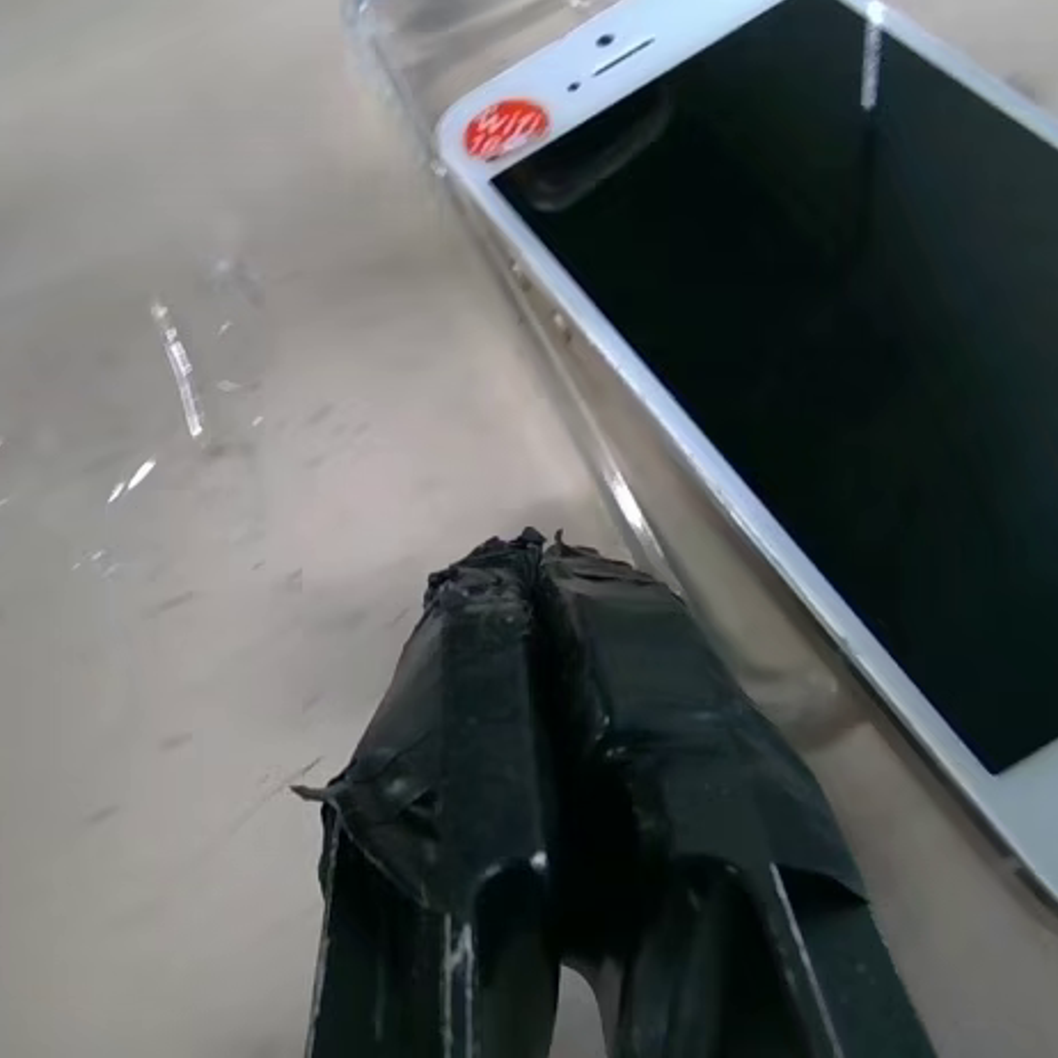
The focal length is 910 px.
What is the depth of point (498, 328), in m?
0.133
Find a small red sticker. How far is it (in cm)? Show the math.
Location: (507, 124)
Edges: (465, 147), (543, 108)
Apparent size = √((543 − 465)² + (147 − 108)²) = 87 px
Actual size ≈ 1.3 cm
Distance from the camera = focal length × actual size / apparent size = 910 × 1.3 / 87 = 13.6 cm
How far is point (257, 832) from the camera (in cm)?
10.6
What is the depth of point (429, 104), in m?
0.154
